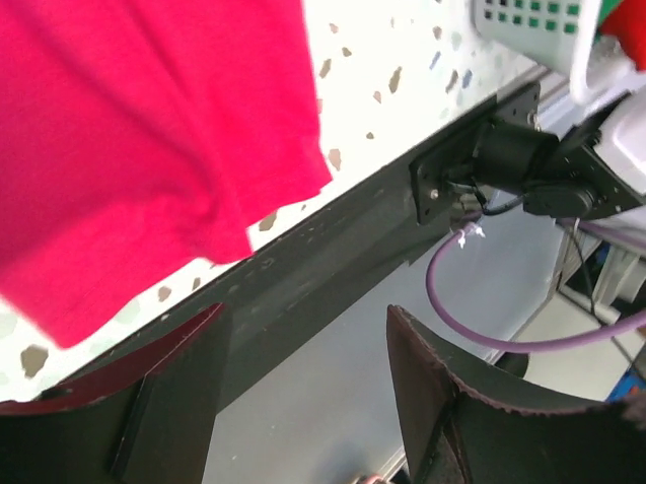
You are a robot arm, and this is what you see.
Question: Between the surface at column 269, row 161 and the surface at column 39, row 171, which is at greater depth?
Answer: surface at column 269, row 161

Question: Between the surface at column 56, row 134 and the surface at column 461, row 57, which is at greater depth?
Answer: surface at column 461, row 57

Question: Between the surface at column 440, row 77 and the surface at column 146, row 305, which is at greater depth?
Answer: surface at column 440, row 77

